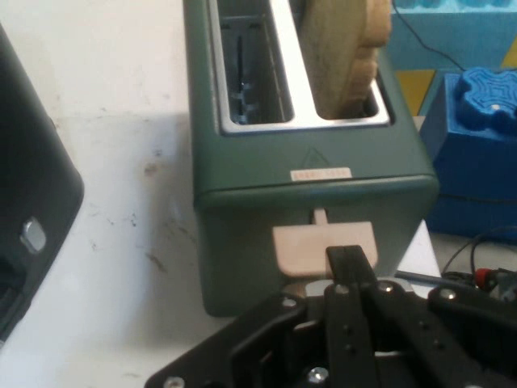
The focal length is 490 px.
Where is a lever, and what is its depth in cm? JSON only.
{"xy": [310, 246], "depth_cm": 23.9}
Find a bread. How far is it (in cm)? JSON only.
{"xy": [343, 56], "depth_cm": 28.4}
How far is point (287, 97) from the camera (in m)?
0.282
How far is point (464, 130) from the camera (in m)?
0.826
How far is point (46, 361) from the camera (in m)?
0.336
